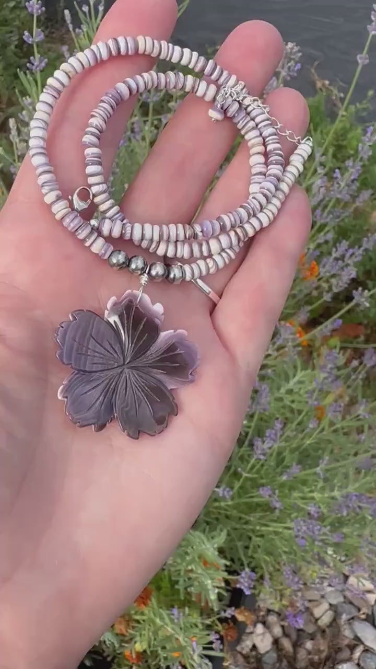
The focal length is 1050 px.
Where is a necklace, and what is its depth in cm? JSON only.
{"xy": [200, 250], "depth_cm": 34.7}
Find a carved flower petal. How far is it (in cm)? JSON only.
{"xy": [89, 343], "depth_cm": 32.0}
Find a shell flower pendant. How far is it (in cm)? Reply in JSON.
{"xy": [124, 367], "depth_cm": 32.6}
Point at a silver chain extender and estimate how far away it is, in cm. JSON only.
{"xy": [256, 102], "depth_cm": 36.1}
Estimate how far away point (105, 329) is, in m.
0.32
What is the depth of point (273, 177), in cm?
35.3
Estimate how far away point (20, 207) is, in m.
0.34
